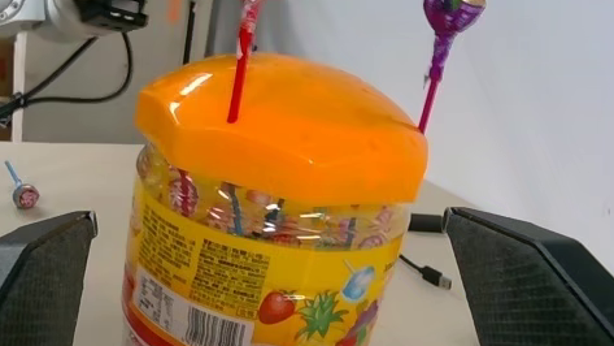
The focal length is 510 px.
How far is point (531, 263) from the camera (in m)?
0.074
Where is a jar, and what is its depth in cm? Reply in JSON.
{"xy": [270, 219], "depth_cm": 20.6}
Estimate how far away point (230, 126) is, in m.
0.200
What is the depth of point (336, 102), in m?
0.219
